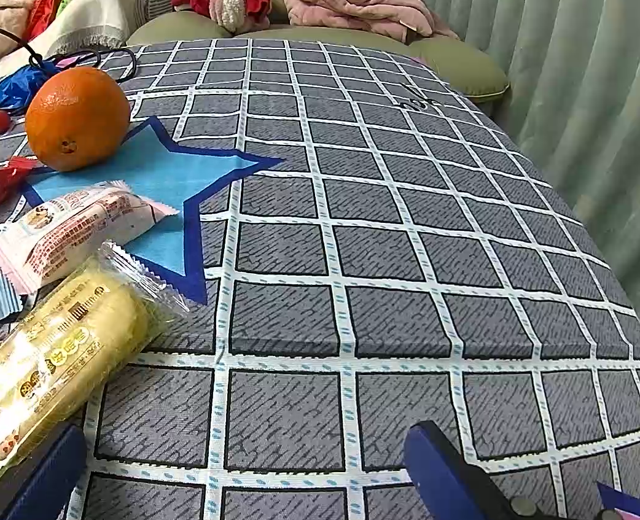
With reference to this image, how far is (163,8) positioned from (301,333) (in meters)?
1.234

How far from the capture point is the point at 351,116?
274mm

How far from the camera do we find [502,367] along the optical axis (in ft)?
0.448

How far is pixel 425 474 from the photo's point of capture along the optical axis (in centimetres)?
8.9

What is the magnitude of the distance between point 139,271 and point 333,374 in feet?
0.251

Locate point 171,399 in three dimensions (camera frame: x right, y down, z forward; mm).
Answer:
(-46, 44, 106)

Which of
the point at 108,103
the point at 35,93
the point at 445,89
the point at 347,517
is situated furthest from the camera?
the point at 445,89

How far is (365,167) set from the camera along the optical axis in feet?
0.721

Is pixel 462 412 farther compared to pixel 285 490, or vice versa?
pixel 462 412

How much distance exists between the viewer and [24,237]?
0.417 feet

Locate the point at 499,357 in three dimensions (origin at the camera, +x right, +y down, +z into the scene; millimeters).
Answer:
(75, 36, 140)

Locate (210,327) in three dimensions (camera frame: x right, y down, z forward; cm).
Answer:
(-3.8, 2.4, 12.7)

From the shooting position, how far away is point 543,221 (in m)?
0.221

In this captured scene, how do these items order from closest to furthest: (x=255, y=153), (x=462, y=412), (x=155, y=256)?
(x=462, y=412) → (x=155, y=256) → (x=255, y=153)

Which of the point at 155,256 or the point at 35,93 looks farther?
the point at 35,93

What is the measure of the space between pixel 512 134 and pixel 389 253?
0.946 metres

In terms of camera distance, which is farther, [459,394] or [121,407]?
[459,394]

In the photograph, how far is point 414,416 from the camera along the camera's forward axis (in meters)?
0.117

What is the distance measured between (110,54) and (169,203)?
34.7cm

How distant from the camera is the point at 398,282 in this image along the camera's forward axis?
157 mm

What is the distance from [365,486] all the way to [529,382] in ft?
0.276

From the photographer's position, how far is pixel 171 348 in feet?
0.390
